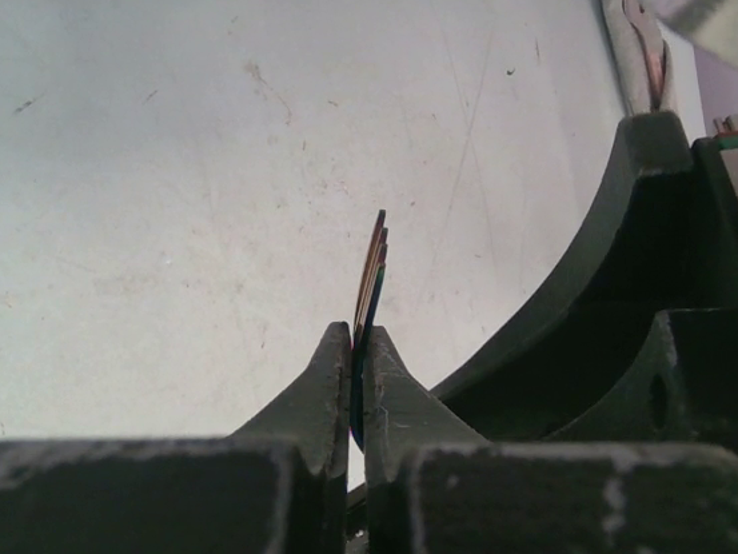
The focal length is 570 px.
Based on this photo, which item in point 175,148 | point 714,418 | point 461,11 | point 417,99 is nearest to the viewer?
point 714,418

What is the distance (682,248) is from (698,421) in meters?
0.049

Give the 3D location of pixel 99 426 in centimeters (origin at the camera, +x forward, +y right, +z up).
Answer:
(28.1, -13.2, -7.3)

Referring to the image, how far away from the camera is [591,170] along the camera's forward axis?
548 mm

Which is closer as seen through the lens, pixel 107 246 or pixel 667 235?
pixel 667 235

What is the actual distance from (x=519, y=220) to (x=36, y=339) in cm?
36.2

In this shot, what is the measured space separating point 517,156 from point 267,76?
23.3cm

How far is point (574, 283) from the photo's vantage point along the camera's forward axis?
130mm

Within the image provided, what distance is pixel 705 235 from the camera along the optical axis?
103mm

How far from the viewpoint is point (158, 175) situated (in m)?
0.299

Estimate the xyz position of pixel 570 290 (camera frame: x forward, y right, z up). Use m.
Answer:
(0.131, 0.046, -0.003)

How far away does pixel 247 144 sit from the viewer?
1.084ft

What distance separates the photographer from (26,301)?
262 mm

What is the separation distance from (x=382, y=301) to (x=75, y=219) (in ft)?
0.639

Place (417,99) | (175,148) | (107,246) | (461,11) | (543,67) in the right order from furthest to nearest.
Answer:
(543,67)
(461,11)
(417,99)
(175,148)
(107,246)

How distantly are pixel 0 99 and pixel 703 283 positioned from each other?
28.6 centimetres

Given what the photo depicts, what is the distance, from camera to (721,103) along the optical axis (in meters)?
0.719

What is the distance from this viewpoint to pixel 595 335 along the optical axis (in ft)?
0.439

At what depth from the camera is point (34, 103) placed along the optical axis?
0.265 m

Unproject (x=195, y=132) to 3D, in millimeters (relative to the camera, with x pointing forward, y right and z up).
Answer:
(312, -95, 79)

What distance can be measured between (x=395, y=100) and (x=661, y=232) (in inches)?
12.28

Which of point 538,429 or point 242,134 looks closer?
point 538,429

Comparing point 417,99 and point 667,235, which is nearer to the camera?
point 667,235
